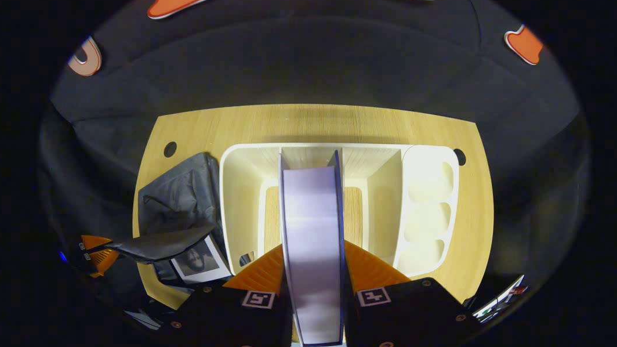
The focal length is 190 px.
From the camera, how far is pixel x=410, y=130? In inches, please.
17 inches
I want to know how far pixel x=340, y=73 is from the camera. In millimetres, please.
313 millimetres
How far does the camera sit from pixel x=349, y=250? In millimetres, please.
125 millimetres
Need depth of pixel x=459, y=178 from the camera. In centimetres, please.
38 centimetres
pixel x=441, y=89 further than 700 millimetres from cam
no
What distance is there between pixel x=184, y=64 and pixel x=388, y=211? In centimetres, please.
49 centimetres
